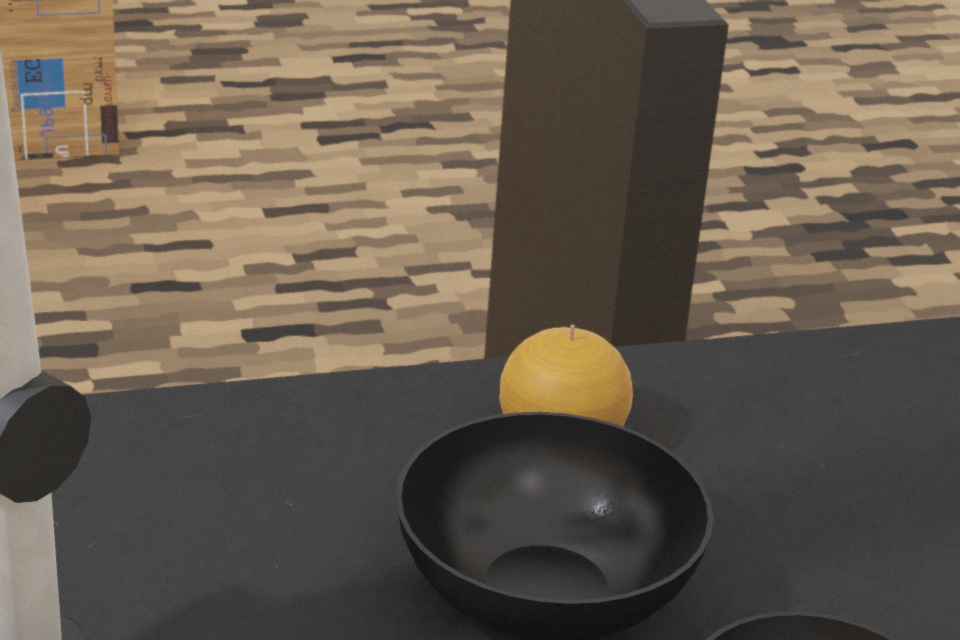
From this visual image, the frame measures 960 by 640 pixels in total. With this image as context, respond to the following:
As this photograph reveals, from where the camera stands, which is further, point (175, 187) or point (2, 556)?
point (175, 187)

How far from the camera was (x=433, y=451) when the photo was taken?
42.41 inches

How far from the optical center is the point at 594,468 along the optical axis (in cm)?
111.0

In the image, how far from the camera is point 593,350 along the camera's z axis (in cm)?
114.9

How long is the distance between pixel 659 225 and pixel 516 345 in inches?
18.72

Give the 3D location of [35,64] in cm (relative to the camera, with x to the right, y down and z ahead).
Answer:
(-70.5, -40.5, 296.8)

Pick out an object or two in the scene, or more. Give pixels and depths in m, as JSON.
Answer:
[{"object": "bowl", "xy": [553, 523], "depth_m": 1.106}]

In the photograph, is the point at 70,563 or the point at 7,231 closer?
the point at 7,231

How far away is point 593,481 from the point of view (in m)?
1.110

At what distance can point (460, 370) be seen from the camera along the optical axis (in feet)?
4.130

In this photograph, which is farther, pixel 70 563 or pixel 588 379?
pixel 588 379

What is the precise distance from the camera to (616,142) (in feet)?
6.393

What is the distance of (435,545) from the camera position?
3.486 feet

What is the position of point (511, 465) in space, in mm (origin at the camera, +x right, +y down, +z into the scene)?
(19, 86, 1111)

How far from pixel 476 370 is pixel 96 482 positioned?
272 millimetres

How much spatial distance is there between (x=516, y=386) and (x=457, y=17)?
8.608ft

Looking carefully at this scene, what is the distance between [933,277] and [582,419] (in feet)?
6.266

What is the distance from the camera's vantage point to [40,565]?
0.899 meters
